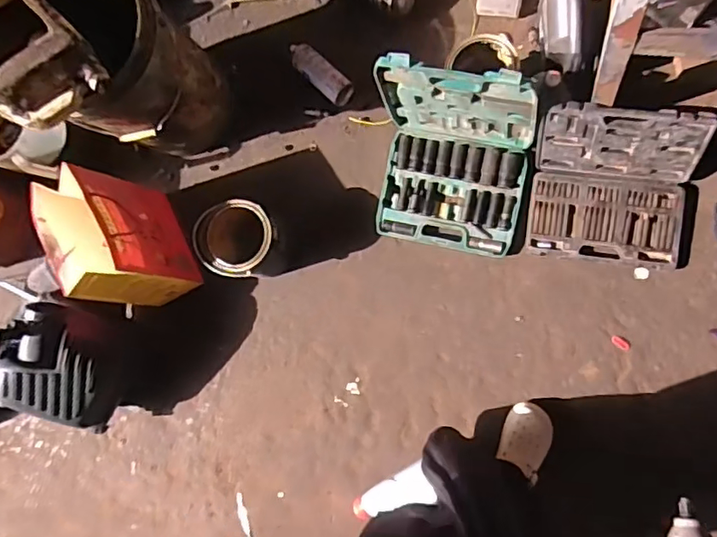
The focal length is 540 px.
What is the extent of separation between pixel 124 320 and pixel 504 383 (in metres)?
0.898

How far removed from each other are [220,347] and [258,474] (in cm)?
31.9

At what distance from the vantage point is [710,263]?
1.070 m

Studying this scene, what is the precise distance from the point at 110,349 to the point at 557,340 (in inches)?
38.83

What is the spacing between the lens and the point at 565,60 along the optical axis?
3.341 ft

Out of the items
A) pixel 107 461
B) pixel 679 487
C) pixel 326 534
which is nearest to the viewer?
pixel 679 487

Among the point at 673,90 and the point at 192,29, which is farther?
the point at 192,29

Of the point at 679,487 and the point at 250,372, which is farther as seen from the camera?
the point at 250,372

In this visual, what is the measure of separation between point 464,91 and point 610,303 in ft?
1.822

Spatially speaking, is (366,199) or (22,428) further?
(22,428)

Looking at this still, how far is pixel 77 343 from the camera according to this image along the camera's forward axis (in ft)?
4.119

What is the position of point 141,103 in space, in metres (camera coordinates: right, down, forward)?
(-0.417, -0.325, 1.187)

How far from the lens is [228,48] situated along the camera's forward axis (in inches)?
57.43

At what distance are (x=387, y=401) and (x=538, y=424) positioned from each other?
1.127 feet

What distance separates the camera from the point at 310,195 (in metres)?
1.360

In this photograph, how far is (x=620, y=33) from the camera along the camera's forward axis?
0.779 metres

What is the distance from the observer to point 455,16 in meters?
1.306

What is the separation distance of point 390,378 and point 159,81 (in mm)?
776

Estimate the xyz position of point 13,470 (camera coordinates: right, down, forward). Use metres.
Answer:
(-0.846, 0.514, 1.506)

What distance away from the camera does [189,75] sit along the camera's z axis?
4.045 ft

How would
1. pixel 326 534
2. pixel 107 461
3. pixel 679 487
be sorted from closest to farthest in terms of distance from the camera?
pixel 679 487
pixel 326 534
pixel 107 461

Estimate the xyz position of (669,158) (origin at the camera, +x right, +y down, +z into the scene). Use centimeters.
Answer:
(65.1, -23.1, 105.0)

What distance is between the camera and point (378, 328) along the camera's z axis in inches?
50.10
